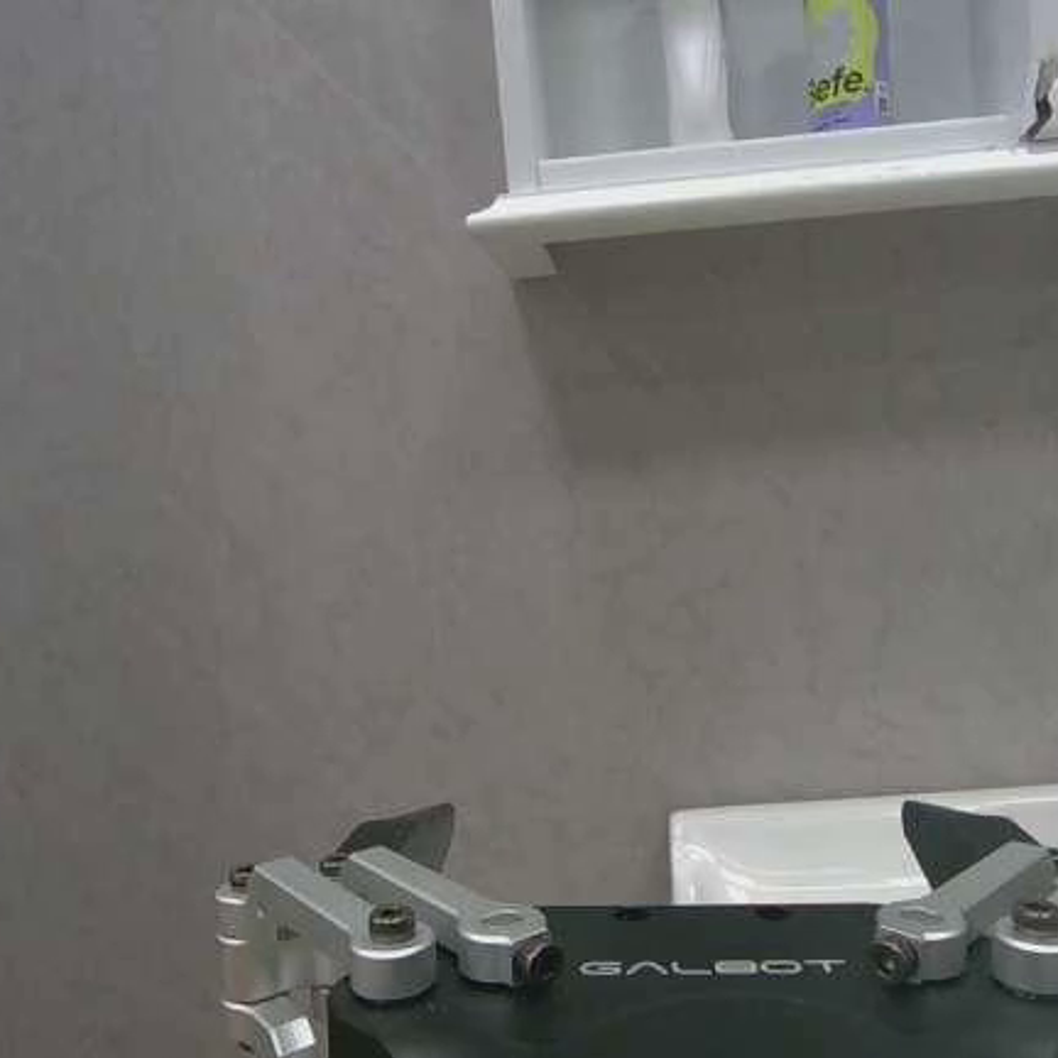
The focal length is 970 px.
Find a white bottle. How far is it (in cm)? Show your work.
Position in the image: (689, 128)
Edges: (667, 72), (725, 68)
Size in pixels = sqrt((725 - 667)**2 + (72 - 68)**2) = 58 px
Actual size ~ 3.3 cm
Depth = focal length * actual size / size in pixels = 970 * 3.3 / 58 = 55.2 cm
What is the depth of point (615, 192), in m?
0.51
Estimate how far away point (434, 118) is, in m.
0.62
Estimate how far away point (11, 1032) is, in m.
0.74
